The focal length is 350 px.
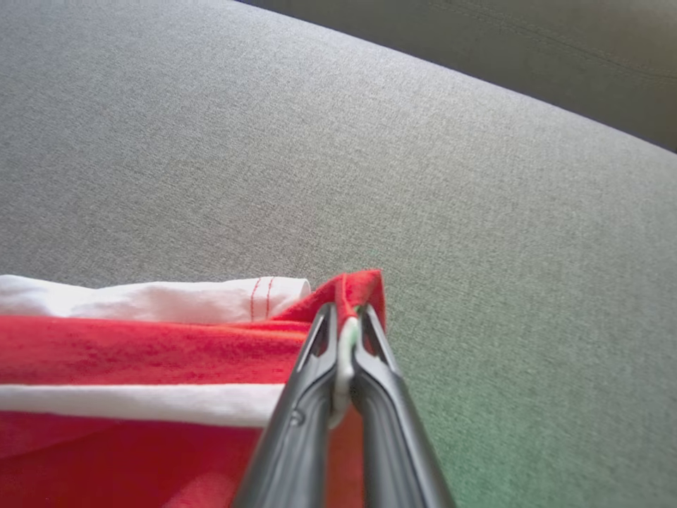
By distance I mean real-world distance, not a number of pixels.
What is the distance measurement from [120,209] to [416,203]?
0.150 meters

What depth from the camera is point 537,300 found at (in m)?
0.168

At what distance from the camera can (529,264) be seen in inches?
6.93

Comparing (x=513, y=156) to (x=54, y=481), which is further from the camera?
(x=513, y=156)

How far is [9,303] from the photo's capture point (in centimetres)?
13.4

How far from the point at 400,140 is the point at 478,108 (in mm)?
67

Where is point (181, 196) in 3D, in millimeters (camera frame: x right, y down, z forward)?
(-80, -29, 176)

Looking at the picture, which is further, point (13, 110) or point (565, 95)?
point (565, 95)

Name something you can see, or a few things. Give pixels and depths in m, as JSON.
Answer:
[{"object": "back cushion", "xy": [521, 64], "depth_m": 0.314}]

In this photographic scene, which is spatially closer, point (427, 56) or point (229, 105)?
point (229, 105)

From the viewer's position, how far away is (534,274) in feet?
0.570

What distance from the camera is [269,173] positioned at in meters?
0.186

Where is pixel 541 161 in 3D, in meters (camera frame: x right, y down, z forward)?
(0.123, -0.056, 0.209)

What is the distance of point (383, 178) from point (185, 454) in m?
0.155

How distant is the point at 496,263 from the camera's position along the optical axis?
0.573ft

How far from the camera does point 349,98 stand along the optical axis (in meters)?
0.219

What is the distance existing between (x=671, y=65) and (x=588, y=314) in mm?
300

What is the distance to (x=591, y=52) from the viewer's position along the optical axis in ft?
1.004
